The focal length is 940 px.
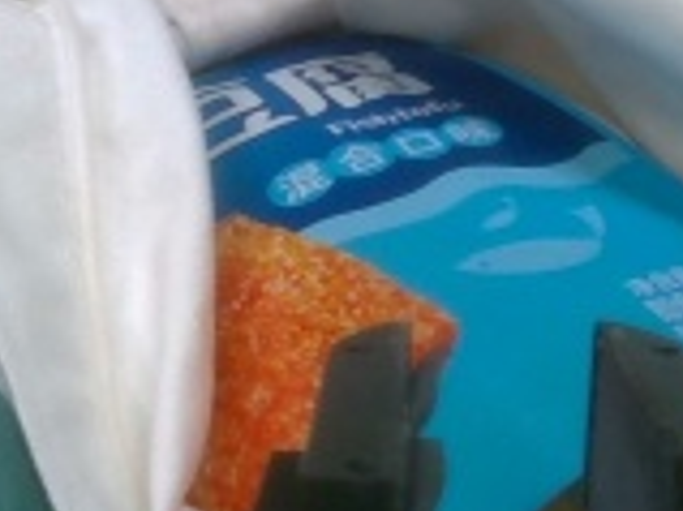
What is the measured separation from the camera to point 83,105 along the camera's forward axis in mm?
201

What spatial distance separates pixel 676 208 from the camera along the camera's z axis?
8.23 inches

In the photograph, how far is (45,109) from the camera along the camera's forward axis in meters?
0.197

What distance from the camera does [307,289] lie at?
7.43 inches

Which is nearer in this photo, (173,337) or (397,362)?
(397,362)

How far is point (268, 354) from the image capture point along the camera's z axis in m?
0.182

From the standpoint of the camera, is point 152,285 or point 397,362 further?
point 152,285

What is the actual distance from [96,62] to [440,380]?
10.6 cm

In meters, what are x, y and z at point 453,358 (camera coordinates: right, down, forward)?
(0.020, 0.019, 0.166)

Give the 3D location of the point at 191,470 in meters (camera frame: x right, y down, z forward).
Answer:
(-0.025, 0.037, 0.159)

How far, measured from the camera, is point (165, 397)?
0.531 ft

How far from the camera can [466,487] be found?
0.147m

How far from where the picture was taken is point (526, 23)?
0.837 ft

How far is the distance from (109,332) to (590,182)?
0.114 m

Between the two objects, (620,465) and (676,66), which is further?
(676,66)

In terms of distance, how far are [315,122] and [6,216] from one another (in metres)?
0.085

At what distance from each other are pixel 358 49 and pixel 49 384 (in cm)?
15.8

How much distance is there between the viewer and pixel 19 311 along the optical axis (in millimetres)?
167

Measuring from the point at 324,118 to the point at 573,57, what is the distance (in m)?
0.068

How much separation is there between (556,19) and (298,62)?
7.5 cm

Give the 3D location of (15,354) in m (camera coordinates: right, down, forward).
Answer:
(-0.055, 0.017, 0.162)

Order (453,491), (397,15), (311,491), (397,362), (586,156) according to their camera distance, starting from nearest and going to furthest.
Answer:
(311,491)
(397,362)
(453,491)
(586,156)
(397,15)

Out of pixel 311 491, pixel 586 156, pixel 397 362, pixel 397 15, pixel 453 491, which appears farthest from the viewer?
pixel 397 15
